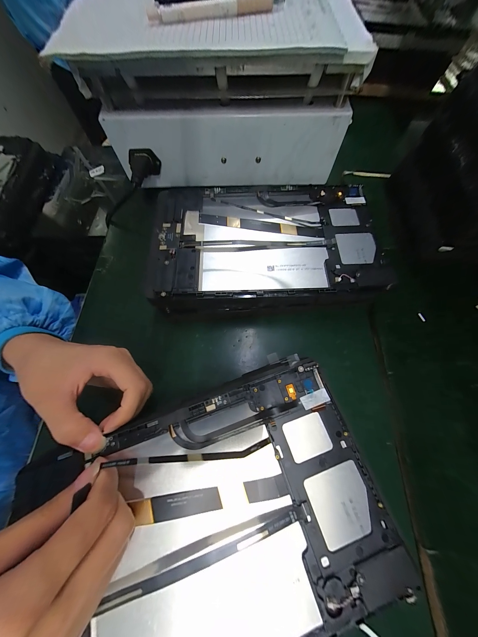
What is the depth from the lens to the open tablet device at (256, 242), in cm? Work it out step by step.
Edges: (146, 279), (395, 275)
Actual size across the line of sight ≈ 28.6 cm
Size in the image = √((395 − 146)² + (279 − 275)²) = 249 px
Focal length ≈ 200 px
Depth = focal length × actual size ÷ size in the image = 200 × 28.6 ÷ 249 = 23.0 cm
